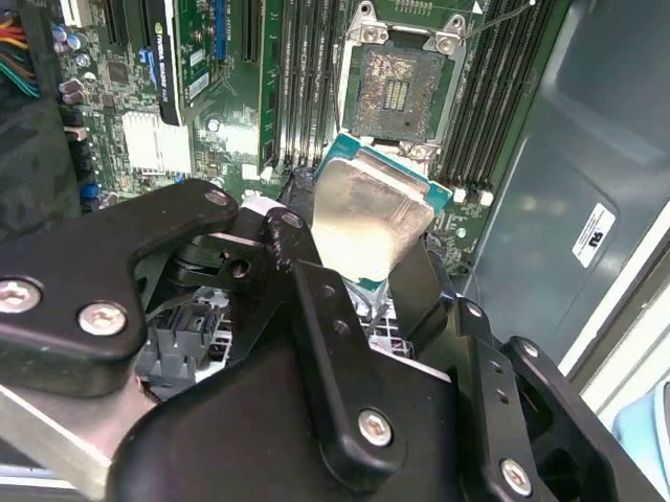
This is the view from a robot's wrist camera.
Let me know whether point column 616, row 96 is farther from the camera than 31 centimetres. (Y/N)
N.
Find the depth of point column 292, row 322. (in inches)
Close to 3.2 inches.
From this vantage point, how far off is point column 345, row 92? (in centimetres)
Roughly 27.1 centimetres.
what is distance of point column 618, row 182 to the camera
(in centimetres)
Roughly 19.1 centimetres from the viewpoint.
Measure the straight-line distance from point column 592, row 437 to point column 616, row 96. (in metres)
Roughly 0.182 metres.
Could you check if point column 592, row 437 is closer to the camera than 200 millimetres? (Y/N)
Y.
